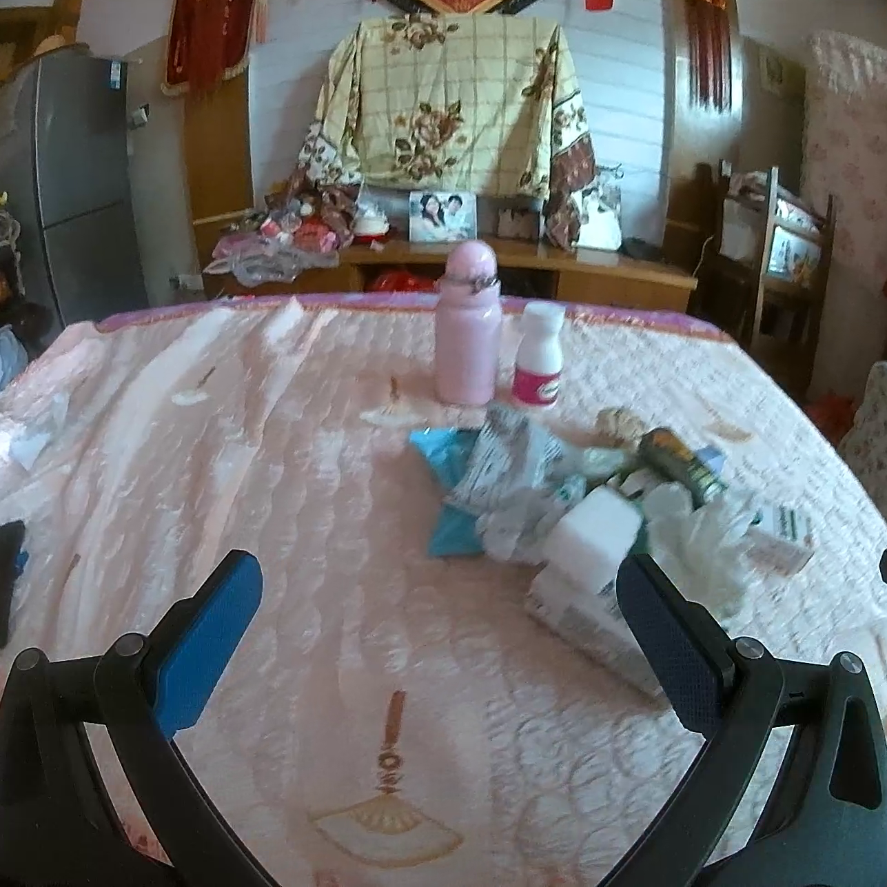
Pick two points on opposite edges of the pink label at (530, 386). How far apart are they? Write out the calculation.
Real size ≈ 4.8 cm
Opposite edges: (513, 385), (559, 390)
Size in the image = √((559 - 513)² + (390 - 385)²) = 46 px
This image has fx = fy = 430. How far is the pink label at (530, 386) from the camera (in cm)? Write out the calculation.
Depth = focal length × real size / size in the image = 430 × 4.8 / 46 = 44.9 cm
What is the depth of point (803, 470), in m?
0.348
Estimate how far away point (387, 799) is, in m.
0.153
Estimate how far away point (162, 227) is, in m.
1.507
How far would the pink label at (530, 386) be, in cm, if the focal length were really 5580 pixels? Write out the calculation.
Depth = focal length × real size / size in the image = 5580 × 4.8 / 46 = 582.3 cm
